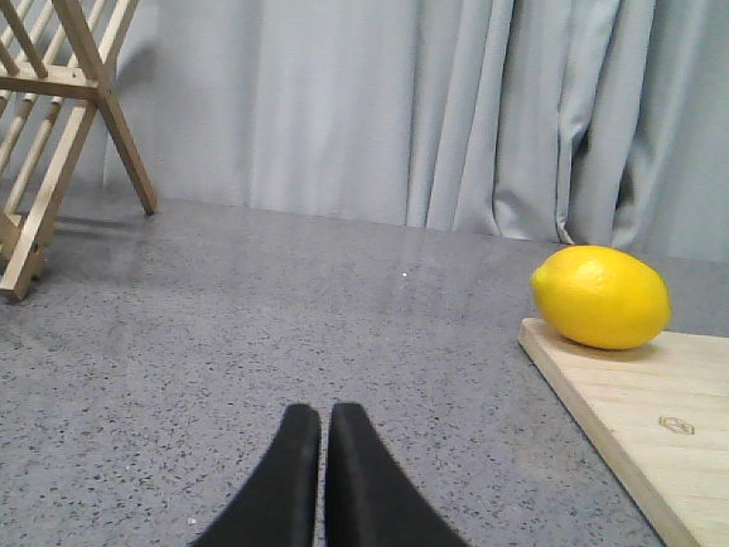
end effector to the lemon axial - 0.251m
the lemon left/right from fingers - 0.167m right
